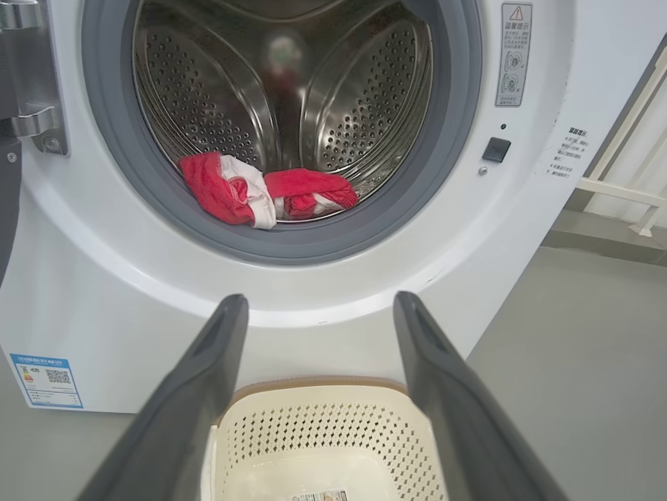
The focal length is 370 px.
Comparing the point at (150,302) and the point at (587,401), the smaller distance from the camera belongs to the point at (150,302).
Comparing the point at (201,259) and the point at (631,139), the smaller distance from the camera belongs to the point at (201,259).
Comparing the point at (502,185) and the point at (519,416), the smaller distance from the camera belongs to the point at (502,185).
The camera is separated from the point at (660,270) by 139.7 centimetres.
Measured in 3D, the distance from the point at (519,416) to the point at (587,401) is 24.2 centimetres.
The point at (150,302) lies at a distance from the point at (631,139) of about 152.7 centimetres.
The direct distance between the point at (660,270) and the point at (502,185) works out to 147.8 centimetres.
